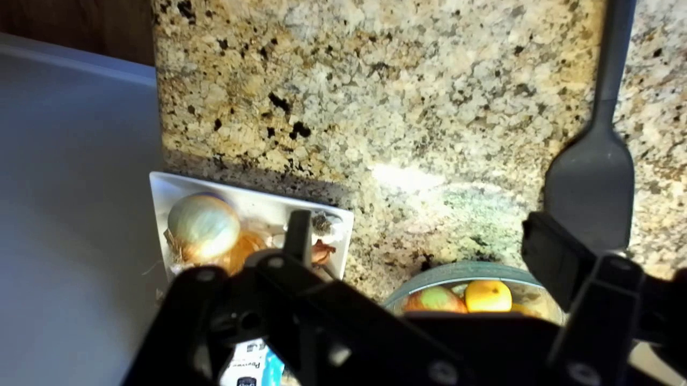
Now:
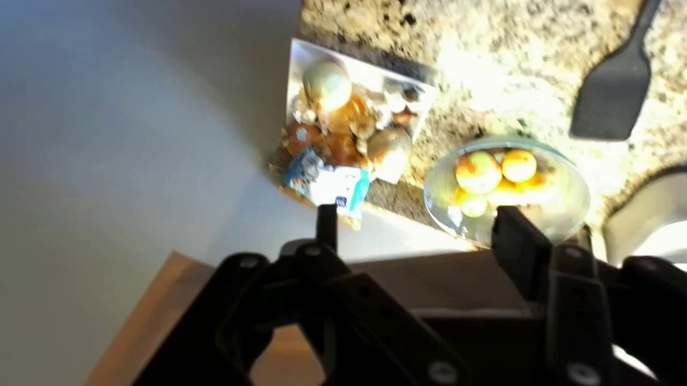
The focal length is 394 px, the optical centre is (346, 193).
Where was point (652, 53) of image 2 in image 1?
[627, 133]
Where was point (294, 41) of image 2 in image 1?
[152, 174]
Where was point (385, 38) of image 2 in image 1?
[275, 156]
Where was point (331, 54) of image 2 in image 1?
[207, 185]
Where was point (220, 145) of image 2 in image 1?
[78, 323]
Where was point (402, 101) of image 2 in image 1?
[311, 233]
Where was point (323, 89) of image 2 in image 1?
[192, 232]
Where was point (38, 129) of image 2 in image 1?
out of view
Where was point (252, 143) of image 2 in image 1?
[128, 313]
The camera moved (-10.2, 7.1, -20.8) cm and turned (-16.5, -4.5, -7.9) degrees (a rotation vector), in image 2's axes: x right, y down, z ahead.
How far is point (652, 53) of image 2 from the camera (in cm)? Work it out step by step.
In image 1: (627, 133)
Lens distortion: small
With the camera's turn undone = (627, 133) rotated by (16.5, 4.5, 7.9) degrees = (717, 49)
Shift in x = 717 − 652 = 65 px
Pixels from centre = 717 − 346 = 371 px
Depth = (focal length × move right − pixels from centre × move ahead) / shift = (394 × (-10.2) − 371 × (-20.8)) / 65 = (-4018.8 − (-7716.8)) / 65 = 3698 / 65 = 56.9 cm
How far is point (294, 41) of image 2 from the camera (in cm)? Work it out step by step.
In image 1: (152, 174)
Lens distortion: small
With the camera's turn undone = (152, 174) rotated by (16.5, 4.5, 7.9) degrees = (190, 32)
Shift in x = 190 − 294 = -104 px
Pixels from centre = 190 − 346 = -156 px
Depth = (focal length × move right − pixels from centre × move ahead) / shift = (394 × (-10.2) − (-156) × (-20.8)) / (-104) = (-4018.8 − 3244.8) / (-104) = -7263.6 / (-104) = 69.8 cm
